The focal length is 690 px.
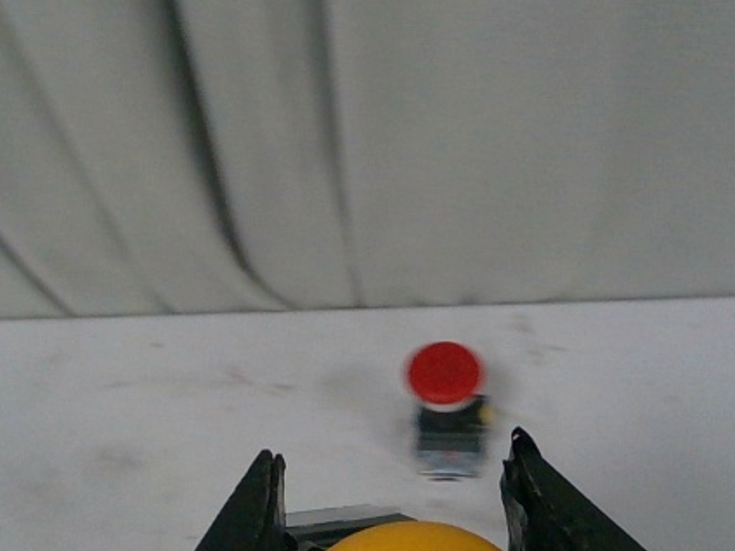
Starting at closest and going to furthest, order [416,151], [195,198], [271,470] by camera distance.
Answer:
1. [271,470]
2. [416,151]
3. [195,198]

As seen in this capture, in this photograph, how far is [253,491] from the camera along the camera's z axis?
0.273 ft

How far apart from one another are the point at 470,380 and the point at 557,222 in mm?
119

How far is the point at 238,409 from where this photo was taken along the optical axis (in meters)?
0.432

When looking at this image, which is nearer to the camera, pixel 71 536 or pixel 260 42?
pixel 260 42

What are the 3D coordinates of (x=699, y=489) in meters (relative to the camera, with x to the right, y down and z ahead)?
(0.168, 0.109, 0.360)

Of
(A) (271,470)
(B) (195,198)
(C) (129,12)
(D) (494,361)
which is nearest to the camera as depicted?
(A) (271,470)

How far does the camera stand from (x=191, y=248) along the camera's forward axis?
42.8 cm

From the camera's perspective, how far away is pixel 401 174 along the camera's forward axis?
1.224ft

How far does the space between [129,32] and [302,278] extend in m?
0.192

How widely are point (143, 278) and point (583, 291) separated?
0.290 m

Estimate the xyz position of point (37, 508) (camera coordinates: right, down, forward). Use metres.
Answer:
(-0.199, 0.141, 0.395)

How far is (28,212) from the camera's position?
1.359 ft

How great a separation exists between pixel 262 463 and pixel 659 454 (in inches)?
13.43

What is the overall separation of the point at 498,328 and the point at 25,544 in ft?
1.040

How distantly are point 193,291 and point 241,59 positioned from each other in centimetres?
19.4

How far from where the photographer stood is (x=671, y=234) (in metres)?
0.405

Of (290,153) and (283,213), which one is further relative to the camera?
(283,213)

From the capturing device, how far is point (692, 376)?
1.348 ft

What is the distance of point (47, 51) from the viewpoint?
1.046 feet

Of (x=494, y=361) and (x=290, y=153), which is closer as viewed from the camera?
(x=290, y=153)

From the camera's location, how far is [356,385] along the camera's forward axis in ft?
1.426

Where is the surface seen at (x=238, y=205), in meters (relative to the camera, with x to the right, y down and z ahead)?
(-0.075, -0.040, 0.397)
